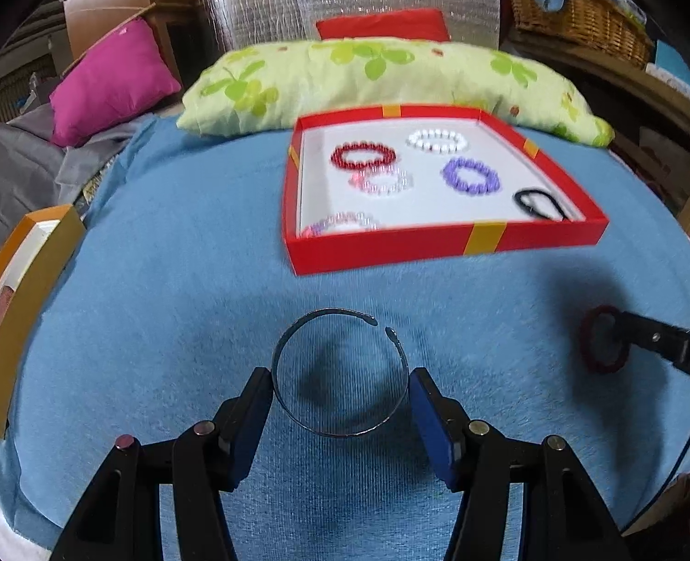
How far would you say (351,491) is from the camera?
0.103 metres

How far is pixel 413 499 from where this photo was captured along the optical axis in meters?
0.097

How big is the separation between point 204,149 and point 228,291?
0.348 m

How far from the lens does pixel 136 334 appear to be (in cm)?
16.4

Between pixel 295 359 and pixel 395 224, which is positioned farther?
pixel 395 224

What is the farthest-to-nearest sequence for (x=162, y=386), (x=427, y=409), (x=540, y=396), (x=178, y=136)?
(x=178, y=136), (x=162, y=386), (x=540, y=396), (x=427, y=409)

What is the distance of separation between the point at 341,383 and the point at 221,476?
83 millimetres

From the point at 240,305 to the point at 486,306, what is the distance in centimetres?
15.2

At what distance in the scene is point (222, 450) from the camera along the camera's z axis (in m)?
0.065

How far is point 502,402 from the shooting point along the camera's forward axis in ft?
0.386

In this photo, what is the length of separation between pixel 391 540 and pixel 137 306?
23.4cm

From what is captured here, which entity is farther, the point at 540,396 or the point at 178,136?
the point at 178,136

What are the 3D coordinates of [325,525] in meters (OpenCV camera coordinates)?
(-0.008, 0.112, 0.093)

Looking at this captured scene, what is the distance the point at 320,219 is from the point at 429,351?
12.7 centimetres

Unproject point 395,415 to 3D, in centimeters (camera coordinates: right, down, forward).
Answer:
(2.5, 6.4, 12.3)

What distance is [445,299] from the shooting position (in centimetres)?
15.9

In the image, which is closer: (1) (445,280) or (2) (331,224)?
(1) (445,280)

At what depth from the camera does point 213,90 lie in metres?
0.330

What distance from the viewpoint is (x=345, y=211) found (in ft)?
0.705

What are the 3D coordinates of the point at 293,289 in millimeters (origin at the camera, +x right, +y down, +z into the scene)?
(-32, 6, 174)

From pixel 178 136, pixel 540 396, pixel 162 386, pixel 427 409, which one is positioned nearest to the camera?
pixel 427 409

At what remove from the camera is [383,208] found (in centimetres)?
21.3

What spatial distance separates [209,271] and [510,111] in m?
0.462
